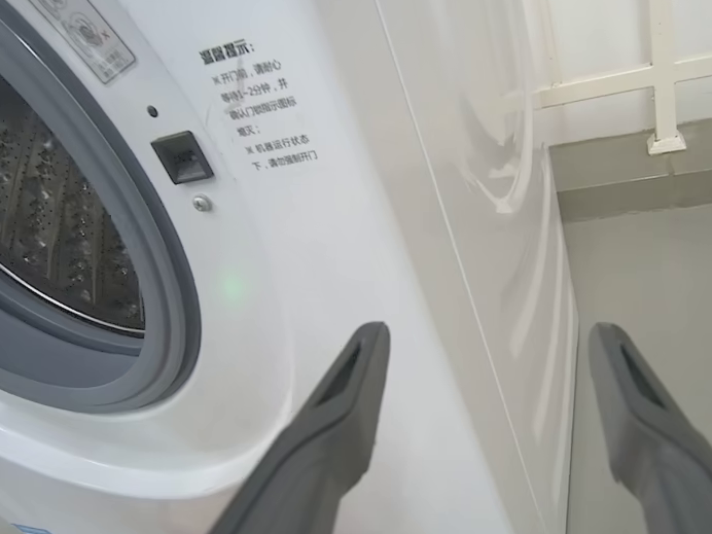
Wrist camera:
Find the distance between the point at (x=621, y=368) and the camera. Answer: 83 mm.
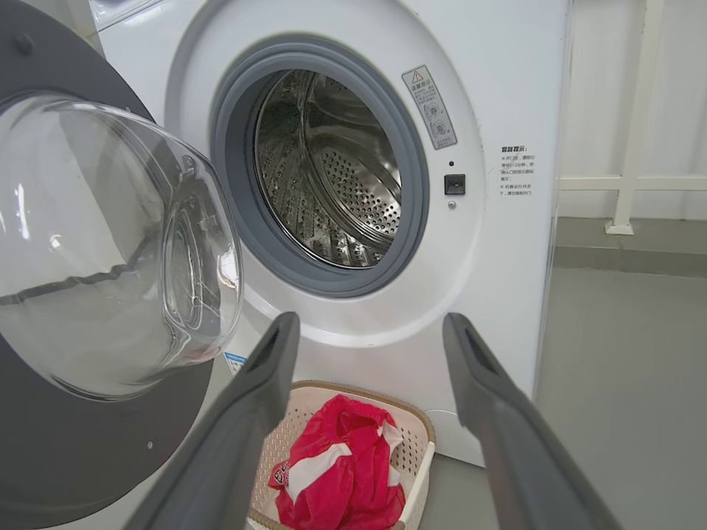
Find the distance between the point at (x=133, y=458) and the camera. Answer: 343 mm.
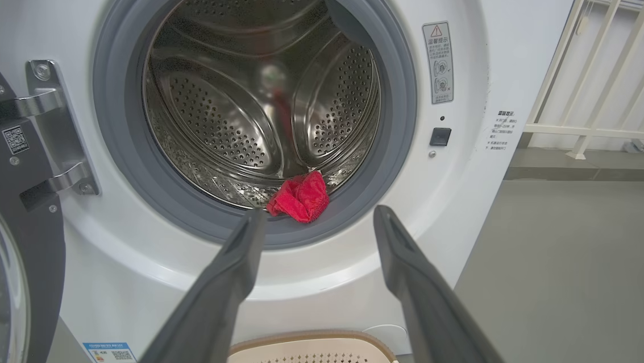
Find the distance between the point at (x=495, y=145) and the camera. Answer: 342 mm.
